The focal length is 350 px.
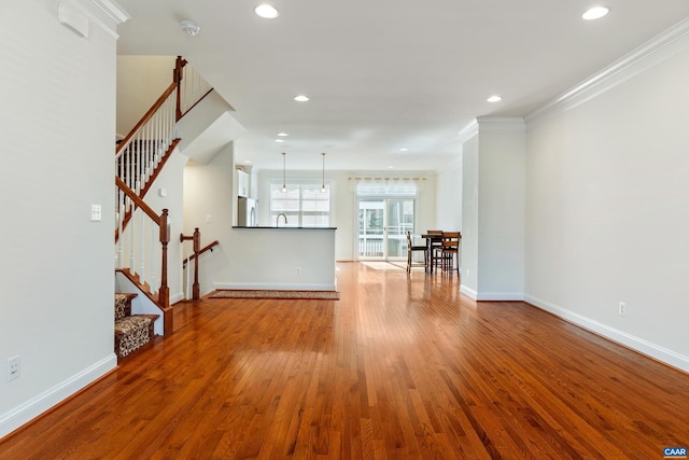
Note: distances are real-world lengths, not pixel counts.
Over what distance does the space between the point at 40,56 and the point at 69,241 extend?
1.07m

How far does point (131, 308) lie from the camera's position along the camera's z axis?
3.47m

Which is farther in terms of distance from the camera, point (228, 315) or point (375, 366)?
point (228, 315)

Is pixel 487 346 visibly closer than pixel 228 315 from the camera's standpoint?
Yes

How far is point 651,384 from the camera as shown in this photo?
2.46 metres

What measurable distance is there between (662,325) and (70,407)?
4.35 metres

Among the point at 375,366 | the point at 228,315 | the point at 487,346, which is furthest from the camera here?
the point at 228,315

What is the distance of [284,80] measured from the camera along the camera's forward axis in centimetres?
379

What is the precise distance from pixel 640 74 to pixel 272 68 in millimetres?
3406

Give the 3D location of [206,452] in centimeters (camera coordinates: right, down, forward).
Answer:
(-66, 106, 167)

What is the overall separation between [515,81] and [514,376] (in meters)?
2.98

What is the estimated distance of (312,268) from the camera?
6082mm

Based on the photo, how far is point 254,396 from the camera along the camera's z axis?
7.35 ft

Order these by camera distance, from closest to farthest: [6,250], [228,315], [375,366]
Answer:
[6,250] < [375,366] < [228,315]

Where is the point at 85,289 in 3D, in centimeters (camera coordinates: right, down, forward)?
(-173, 40, 234)

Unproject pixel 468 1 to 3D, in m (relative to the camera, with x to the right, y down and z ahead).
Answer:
(0.86, -1.58, 2.42)

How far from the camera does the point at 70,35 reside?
2.18 metres

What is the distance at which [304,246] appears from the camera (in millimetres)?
6070

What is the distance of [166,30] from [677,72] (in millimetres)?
4146

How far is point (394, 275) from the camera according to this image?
7953 mm

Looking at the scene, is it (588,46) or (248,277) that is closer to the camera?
(588,46)

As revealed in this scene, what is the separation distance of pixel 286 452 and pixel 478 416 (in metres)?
1.11

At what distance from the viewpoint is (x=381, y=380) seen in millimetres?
2494
